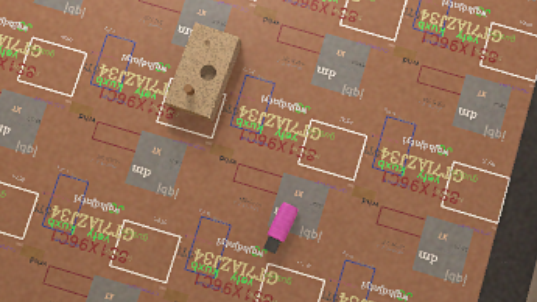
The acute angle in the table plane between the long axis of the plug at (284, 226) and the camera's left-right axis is 64 deg.
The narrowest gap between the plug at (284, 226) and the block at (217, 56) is 11 centimeters.
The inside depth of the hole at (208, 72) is 1 centimeter.
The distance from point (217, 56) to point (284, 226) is 19 centimeters.
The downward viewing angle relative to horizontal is 83 deg.
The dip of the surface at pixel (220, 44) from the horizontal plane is 0 deg.
